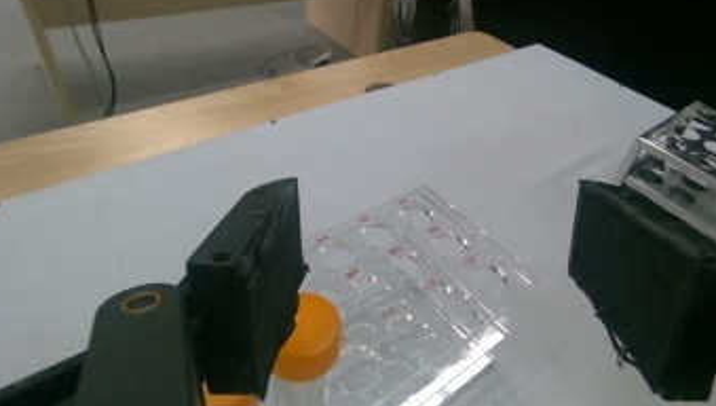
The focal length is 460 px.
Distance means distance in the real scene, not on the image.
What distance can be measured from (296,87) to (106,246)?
0.27 metres

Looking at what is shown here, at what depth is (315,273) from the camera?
19.7 cm

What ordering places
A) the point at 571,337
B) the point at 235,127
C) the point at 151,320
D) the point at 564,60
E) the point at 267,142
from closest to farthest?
the point at 151,320 → the point at 571,337 → the point at 267,142 → the point at 235,127 → the point at 564,60

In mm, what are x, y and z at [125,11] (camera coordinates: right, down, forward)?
(-664, -549, 1363)

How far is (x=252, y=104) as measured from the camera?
0.47 metres

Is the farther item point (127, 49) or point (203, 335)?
point (127, 49)

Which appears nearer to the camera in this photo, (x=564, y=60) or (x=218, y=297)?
(x=218, y=297)

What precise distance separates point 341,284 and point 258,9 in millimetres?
2531

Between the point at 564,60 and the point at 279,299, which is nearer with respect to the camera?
the point at 279,299

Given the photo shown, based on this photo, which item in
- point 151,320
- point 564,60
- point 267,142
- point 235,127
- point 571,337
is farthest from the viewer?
point 564,60

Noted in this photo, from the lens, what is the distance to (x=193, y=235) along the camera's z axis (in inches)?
11.89

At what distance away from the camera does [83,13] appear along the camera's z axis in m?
1.30

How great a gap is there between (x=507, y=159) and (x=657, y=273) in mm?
333

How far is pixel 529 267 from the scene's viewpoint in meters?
0.30

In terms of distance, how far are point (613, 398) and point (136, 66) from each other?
6.708 ft

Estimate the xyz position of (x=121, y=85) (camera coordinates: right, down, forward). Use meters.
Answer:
(-0.876, -0.436, 1.768)

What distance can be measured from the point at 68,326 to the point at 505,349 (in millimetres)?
235

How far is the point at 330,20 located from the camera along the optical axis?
2.12m

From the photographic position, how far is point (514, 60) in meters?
0.55

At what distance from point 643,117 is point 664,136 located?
7.98 inches

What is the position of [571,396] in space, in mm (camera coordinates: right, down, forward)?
(114, 103, 235)

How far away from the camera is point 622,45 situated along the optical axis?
1.07 metres

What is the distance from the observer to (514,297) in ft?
0.64
